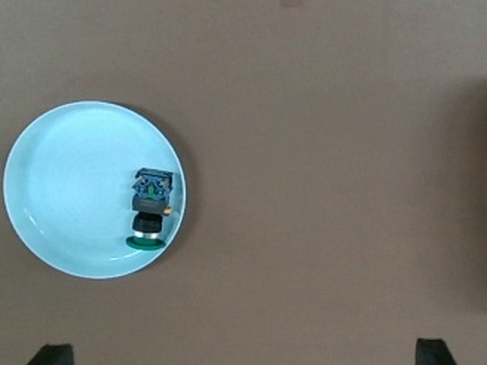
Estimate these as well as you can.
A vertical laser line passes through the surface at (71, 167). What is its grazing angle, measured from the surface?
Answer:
90 degrees
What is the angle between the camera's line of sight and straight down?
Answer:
13 degrees
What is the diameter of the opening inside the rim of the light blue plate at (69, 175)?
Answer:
17 cm
